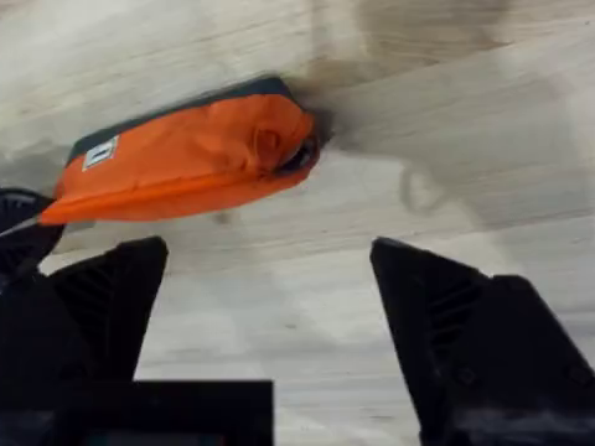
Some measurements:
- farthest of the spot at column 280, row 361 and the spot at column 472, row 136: spot at column 280, row 361
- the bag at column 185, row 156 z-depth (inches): 11.8
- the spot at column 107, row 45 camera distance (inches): 14.2
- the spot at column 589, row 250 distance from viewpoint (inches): 14.3
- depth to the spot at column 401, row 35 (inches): 12.6
